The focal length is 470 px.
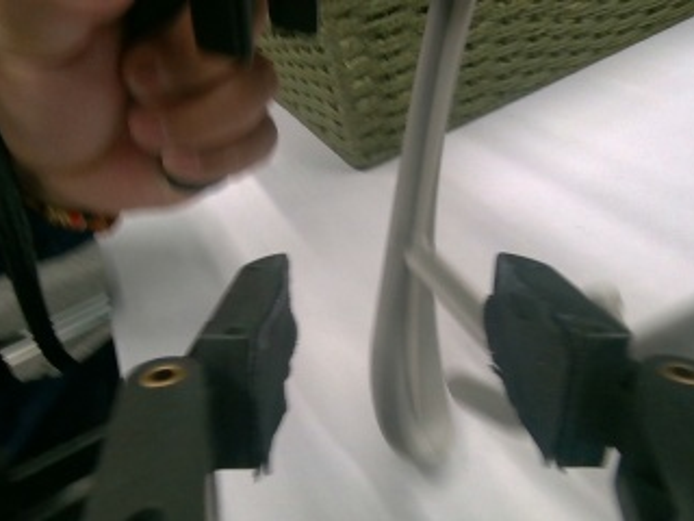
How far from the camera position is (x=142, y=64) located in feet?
0.498

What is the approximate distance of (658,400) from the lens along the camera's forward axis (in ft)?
0.199

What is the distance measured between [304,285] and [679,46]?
13.75 inches

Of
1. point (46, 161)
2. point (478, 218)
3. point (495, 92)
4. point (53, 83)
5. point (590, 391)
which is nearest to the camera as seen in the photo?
point (590, 391)

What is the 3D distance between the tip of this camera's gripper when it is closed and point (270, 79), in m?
0.093

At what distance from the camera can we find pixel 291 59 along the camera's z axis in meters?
0.315

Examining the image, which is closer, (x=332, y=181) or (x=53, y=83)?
(x=53, y=83)

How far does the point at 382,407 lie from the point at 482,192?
5.75 inches

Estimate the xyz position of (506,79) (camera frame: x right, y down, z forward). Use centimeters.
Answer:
(11.0, -12.5, 32.3)

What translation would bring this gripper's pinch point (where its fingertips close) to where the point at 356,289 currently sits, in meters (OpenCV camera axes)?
(-0.005, 0.008, 0.123)

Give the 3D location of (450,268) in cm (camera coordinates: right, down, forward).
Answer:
(5.1, 0.4, 23.5)

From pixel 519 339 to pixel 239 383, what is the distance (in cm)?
5.0

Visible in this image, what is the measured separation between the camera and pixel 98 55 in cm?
14.9

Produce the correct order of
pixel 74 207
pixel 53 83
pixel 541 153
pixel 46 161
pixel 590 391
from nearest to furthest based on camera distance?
pixel 590 391 < pixel 53 83 < pixel 46 161 < pixel 74 207 < pixel 541 153

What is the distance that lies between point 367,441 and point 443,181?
0.166 meters

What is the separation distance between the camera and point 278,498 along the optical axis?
171 millimetres

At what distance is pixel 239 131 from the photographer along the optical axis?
0.166m

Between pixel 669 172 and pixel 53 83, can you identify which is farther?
pixel 669 172

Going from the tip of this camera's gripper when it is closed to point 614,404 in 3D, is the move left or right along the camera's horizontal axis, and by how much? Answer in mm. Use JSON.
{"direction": "right", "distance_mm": 31}

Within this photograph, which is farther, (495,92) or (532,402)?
(495,92)

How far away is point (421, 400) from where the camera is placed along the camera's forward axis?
185 mm

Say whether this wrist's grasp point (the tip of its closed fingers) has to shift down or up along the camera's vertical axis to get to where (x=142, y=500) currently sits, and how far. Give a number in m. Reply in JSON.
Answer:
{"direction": "down", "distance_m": 0.019}

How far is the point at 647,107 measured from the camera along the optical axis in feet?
1.010

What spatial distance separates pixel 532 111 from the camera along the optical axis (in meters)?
0.326

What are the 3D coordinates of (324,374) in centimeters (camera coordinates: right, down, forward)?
(-1.0, 4.9, 20.4)

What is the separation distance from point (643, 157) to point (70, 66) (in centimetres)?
28.8

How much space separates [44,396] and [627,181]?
13.79 inches
